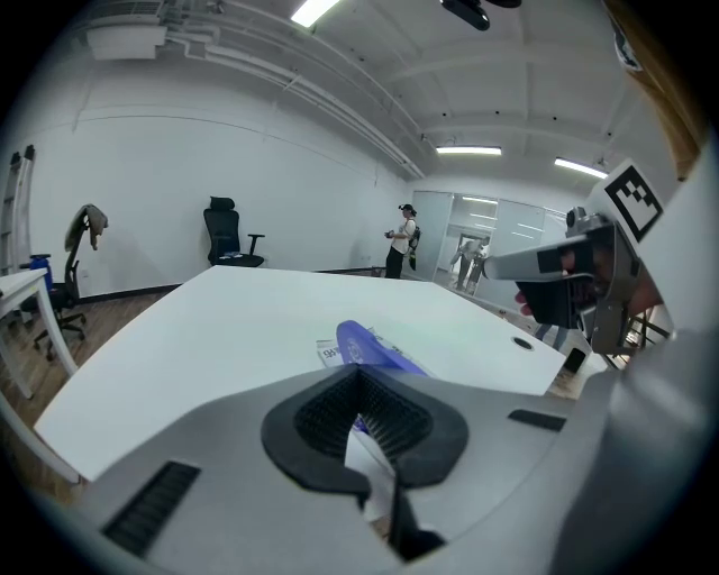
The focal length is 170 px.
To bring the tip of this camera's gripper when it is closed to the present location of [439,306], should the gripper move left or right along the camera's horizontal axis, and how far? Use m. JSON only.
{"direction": "right", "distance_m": 0.245}

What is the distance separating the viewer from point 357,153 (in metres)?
2.781

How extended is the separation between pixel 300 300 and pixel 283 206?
2.391 m

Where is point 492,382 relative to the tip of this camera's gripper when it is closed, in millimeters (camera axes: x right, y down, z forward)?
(197, 96, 85)

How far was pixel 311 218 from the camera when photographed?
2.634 metres

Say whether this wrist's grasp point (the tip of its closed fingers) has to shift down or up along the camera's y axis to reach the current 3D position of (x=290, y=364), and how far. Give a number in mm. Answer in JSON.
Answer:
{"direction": "down", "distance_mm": 47}

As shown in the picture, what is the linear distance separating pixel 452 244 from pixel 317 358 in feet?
14.705

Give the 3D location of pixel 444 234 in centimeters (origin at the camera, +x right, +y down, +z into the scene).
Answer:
(218.1, -125.9, 388.3)

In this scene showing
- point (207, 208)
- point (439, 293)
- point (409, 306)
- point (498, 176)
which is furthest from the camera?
point (498, 176)

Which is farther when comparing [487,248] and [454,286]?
[454,286]

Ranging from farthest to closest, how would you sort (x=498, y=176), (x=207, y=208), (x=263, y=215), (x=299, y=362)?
(x=498, y=176) → (x=263, y=215) → (x=207, y=208) → (x=299, y=362)

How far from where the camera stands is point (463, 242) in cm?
364.4

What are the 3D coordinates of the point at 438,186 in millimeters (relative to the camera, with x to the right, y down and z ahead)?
(2073, -2483, 3726)

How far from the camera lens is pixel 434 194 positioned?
3856 mm

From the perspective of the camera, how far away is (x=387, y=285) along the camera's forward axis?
1.967 feet

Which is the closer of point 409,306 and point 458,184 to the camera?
point 409,306

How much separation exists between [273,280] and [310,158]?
264.7cm

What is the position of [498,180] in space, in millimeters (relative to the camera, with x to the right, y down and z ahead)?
(3179, -2353, 2801)

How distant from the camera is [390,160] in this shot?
3.457 metres

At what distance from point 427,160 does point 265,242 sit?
4.455 meters

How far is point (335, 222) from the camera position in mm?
3005

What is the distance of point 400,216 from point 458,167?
6.470ft

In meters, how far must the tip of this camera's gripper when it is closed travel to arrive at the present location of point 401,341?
0.190

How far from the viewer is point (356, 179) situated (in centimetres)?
298.7

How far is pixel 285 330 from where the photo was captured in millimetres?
255

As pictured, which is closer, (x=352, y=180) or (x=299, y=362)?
(x=299, y=362)

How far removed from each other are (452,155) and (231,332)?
522.6cm
